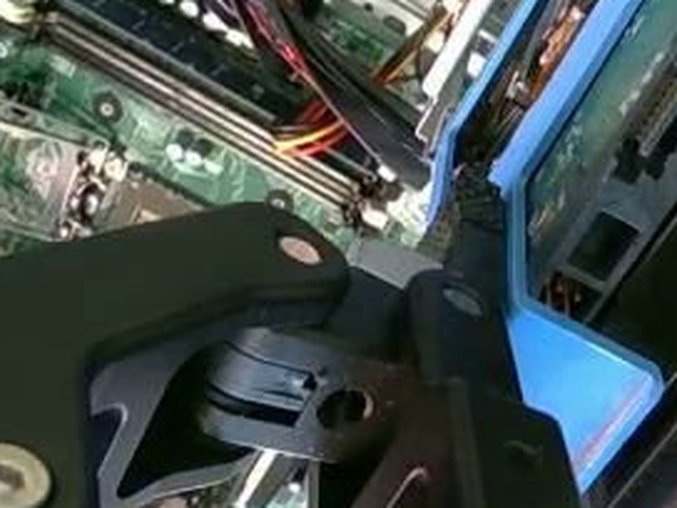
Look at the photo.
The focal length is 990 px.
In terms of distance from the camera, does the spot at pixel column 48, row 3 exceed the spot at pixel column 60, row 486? Yes.
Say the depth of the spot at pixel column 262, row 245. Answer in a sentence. The spot at pixel column 262, row 245 is at a depth of 4.3 inches.
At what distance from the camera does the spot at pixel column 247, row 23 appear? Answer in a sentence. The camera's distance to the spot at pixel column 247, row 23 comes out to 13.0 inches.
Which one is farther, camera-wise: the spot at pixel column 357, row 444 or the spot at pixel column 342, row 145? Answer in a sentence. Of the spot at pixel column 357, row 444 and the spot at pixel column 342, row 145, the one sitting further away is the spot at pixel column 342, row 145.
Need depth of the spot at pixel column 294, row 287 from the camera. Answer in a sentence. The spot at pixel column 294, row 287 lies at roughly 4.1 inches from the camera.
